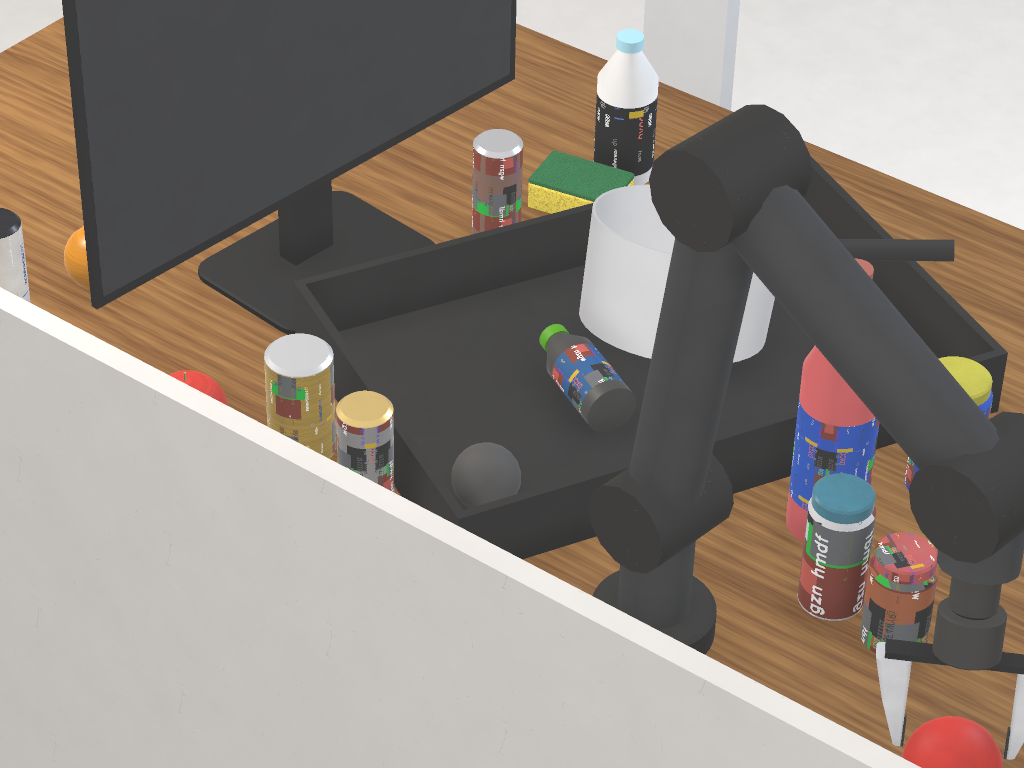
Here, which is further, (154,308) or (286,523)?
(154,308)

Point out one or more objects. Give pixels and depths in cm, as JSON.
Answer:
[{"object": "bottle", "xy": [587, 379], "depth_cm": 265.5}, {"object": "can", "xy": [496, 180], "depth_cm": 283.8}]

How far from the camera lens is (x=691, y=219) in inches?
82.05

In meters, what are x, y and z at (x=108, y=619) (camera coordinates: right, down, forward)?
(-0.341, 0.199, 2.272)

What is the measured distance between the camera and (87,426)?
214.1cm

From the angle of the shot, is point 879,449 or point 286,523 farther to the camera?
point 879,449

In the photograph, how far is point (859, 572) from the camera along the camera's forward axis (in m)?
2.432

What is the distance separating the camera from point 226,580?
212.9 centimetres

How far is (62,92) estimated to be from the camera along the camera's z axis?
10.305ft

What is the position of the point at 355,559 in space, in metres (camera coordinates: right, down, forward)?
(-0.117, 0.131, 2.006)

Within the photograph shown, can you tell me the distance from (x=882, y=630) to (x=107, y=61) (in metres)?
0.883

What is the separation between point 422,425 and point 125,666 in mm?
491

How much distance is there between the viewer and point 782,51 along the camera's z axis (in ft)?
15.752

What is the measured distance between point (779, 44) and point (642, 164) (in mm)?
1888

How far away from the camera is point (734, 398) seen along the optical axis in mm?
2716

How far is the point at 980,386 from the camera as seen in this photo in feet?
8.272

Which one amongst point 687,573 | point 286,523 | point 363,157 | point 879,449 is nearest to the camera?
point 286,523

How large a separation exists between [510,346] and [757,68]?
209.2 cm
